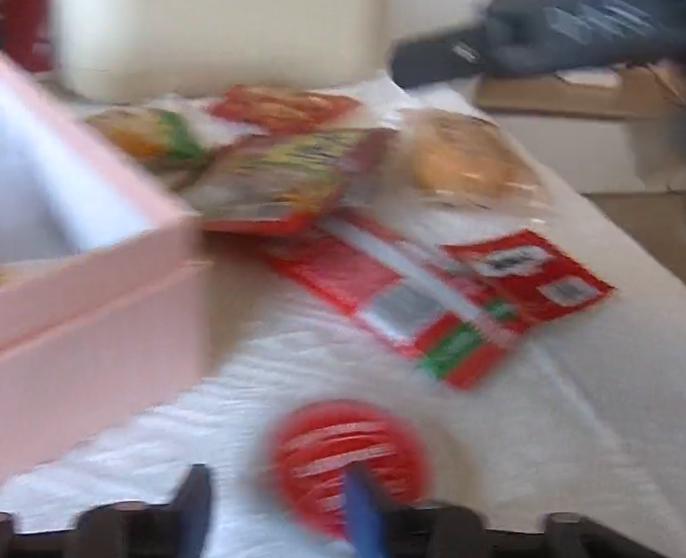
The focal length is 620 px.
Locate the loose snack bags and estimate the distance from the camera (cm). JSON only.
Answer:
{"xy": [295, 176], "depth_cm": 27.4}

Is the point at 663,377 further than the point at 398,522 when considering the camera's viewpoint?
Yes

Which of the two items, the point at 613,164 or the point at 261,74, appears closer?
the point at 261,74

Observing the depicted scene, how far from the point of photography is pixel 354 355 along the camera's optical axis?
230 millimetres

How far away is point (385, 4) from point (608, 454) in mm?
348

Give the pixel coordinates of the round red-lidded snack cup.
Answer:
(343, 464)

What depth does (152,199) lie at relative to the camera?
17.6 cm

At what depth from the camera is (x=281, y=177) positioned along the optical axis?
275 mm

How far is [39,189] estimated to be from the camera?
0.891 feet

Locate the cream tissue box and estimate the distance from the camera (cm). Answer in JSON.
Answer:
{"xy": [217, 13], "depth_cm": 35.9}

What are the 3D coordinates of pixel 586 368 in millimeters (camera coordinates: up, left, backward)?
(-36, -102, -246)

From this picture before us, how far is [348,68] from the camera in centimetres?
43.3

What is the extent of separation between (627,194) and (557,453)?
1.615m

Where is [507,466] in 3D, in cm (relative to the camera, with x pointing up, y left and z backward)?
(-6.2, -5.7, -20.0)

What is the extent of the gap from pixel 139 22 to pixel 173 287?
239 mm

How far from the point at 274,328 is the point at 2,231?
13.3 centimetres

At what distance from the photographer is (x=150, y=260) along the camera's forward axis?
0.553 feet

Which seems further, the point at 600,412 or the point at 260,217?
the point at 260,217

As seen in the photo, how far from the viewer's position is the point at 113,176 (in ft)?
0.622

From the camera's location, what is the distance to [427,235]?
0.983 feet
